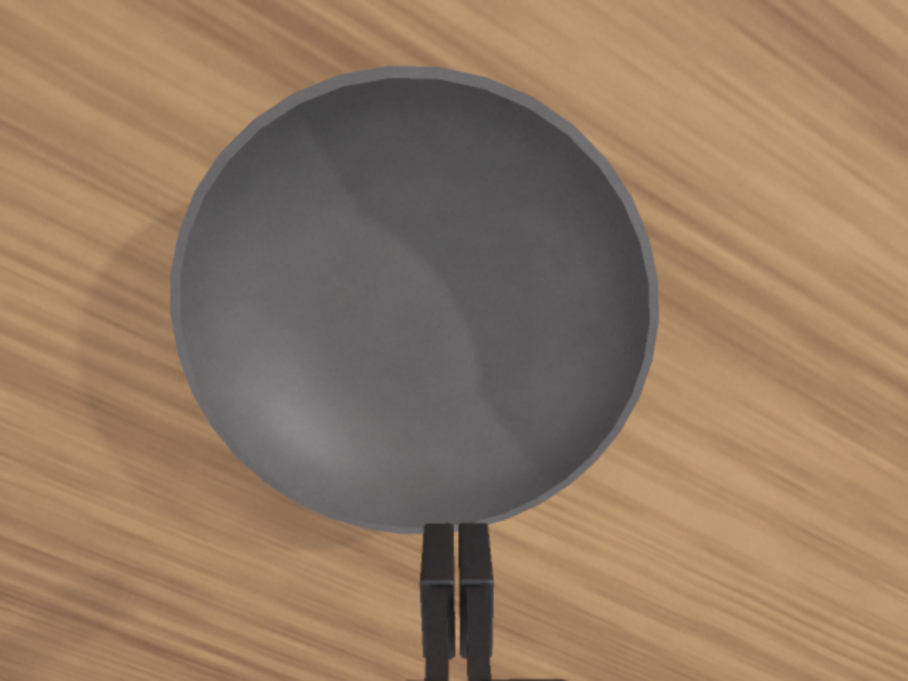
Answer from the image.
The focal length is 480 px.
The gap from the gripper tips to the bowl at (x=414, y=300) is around 104 mm.
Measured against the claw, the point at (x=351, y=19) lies left.
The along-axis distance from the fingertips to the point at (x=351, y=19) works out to 103 mm.
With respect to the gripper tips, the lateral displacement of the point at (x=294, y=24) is 54 mm left.
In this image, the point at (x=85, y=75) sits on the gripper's left.
